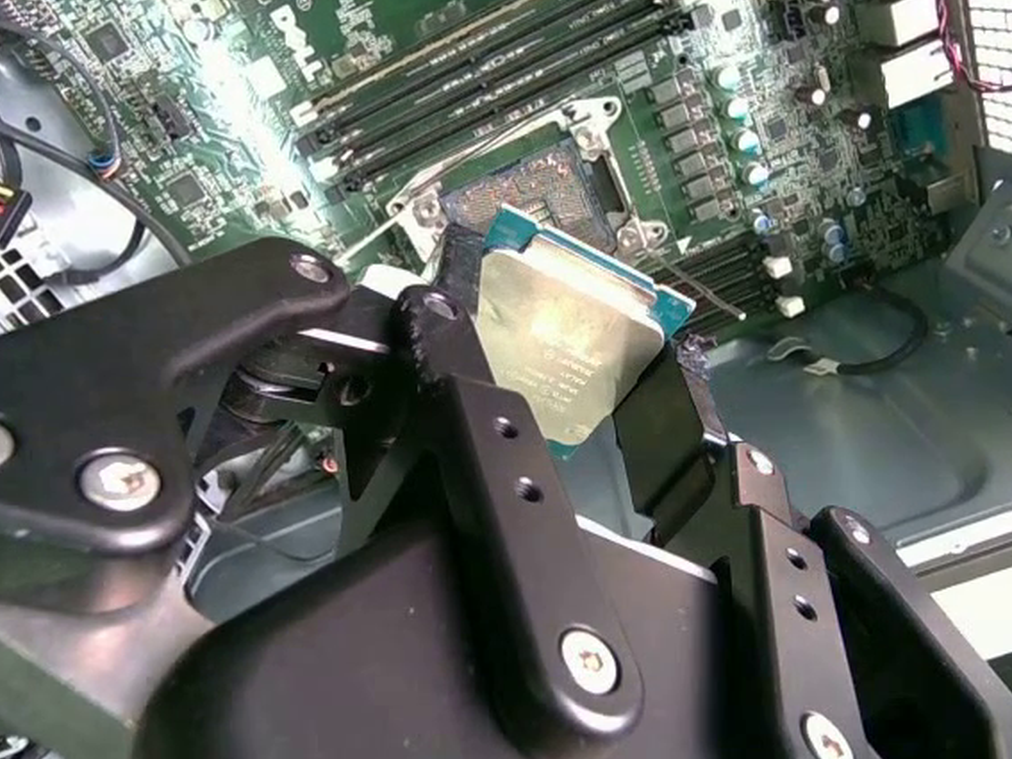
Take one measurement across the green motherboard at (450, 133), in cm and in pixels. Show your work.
Actual size ≈ 31.2 cm
Opposite edges: (124, 133), (907, 133)
Size in the image = 907 - 124 = 783 px
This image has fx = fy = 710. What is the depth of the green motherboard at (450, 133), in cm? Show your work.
Distance = focal length * actual size / size in the image = 710 * 31.2 / 783 = 28.3 cm
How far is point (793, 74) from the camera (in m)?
0.272
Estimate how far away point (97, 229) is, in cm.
30.4
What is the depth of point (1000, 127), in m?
0.240
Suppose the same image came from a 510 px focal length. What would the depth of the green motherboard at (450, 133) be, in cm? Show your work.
Distance = focal length * actual size / size in the image = 510 * 31.2 / 783 = 20.3 cm
